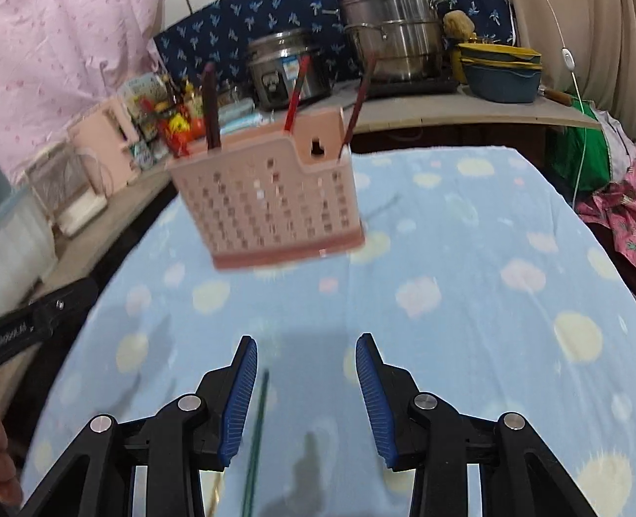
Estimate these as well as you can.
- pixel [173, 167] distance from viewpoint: 27.1 cm
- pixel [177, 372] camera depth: 25.7 cm
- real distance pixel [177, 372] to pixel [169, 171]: 20.0 cm
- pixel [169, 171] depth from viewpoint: 27.5 cm
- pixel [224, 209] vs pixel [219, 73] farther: pixel [219, 73]
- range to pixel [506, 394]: 17.5 cm
